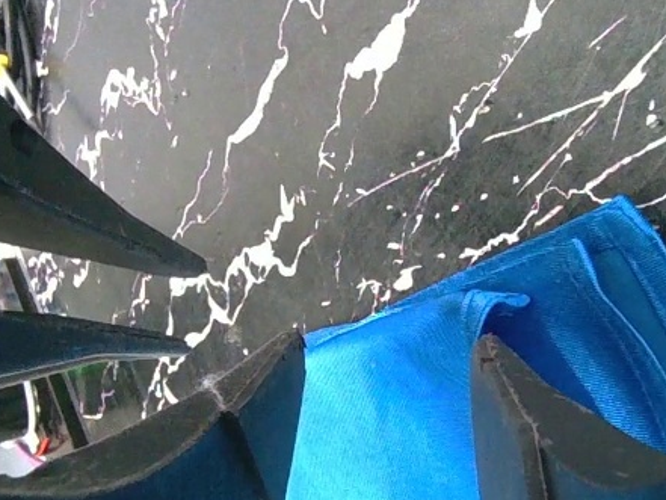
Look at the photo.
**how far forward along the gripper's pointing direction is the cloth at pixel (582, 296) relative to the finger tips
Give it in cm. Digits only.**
0.9

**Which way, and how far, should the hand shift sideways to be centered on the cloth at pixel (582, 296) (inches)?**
right 1.8

